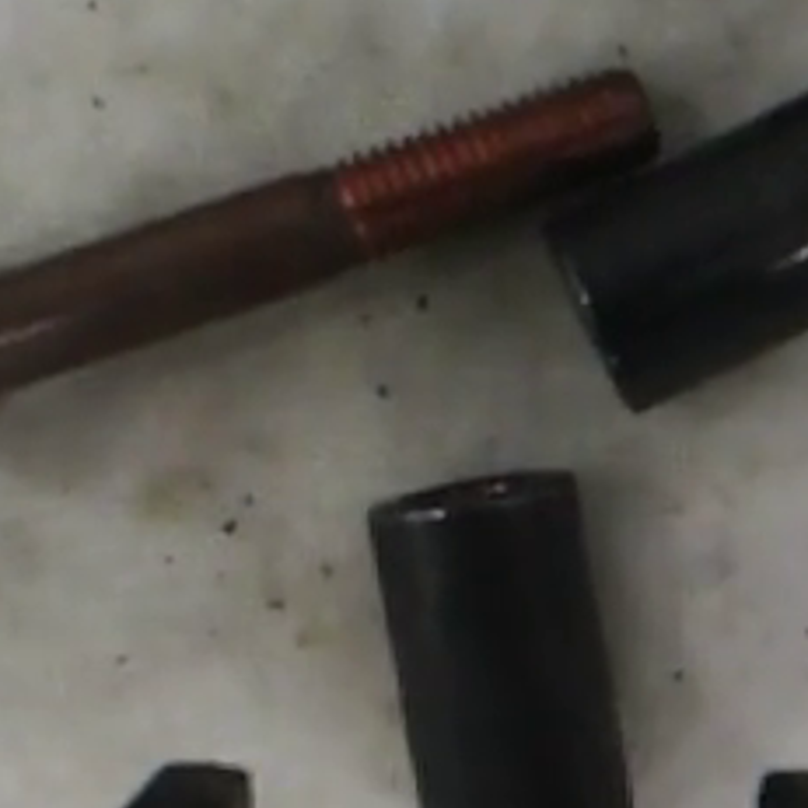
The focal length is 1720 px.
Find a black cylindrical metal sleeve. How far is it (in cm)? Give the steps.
Pixel: (484, 561)
Edge pixels: (407, 716), (610, 680)
Size in the image = √((610 - 407)² + (716 - 680)²) = 206 px
Real size ≈ 1.6 cm
Distance from the camera = focal length × real size / size in the image = 1720 × 1.6 / 206 = 13.4 cm
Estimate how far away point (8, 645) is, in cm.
15.2
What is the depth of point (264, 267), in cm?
14.0
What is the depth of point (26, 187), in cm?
14.9
